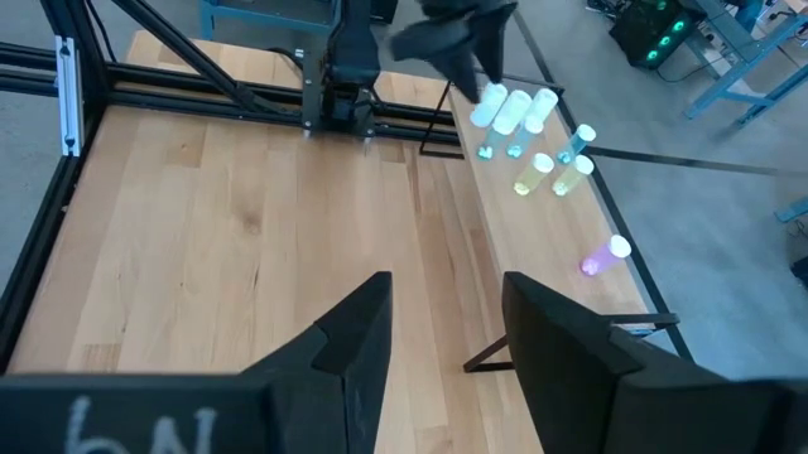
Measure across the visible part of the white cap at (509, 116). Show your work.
True size ≈ 6.4 cm
Endpoints: (500, 132), (524, 92)
Apparent size = √((524 - 500)² + (132 - 92)²) = 47 px
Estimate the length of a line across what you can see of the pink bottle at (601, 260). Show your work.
True size ≈ 6.5 cm
Endpoints: (585, 274), (626, 241)
Apparent size = √((626 - 585)² + (274 - 241)²) = 53 px
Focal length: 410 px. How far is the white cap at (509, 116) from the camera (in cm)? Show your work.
Depth = focal length · true size / apparent size = 410 · 6.4 / 47 = 55.8 cm
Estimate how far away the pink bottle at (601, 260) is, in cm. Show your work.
Depth = focal length · true size / apparent size = 410 · 6.5 / 53 = 50.3 cm
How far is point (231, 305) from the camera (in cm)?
51.0
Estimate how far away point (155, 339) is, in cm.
46.5
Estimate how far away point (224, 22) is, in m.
2.069
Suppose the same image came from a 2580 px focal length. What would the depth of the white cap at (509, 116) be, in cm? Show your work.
Depth = focal length · true size / apparent size = 2580 · 6.4 / 47 = 351.3 cm
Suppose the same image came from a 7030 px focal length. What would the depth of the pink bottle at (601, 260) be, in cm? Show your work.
Depth = focal length · true size / apparent size = 7030 · 6.5 / 53 = 862.2 cm
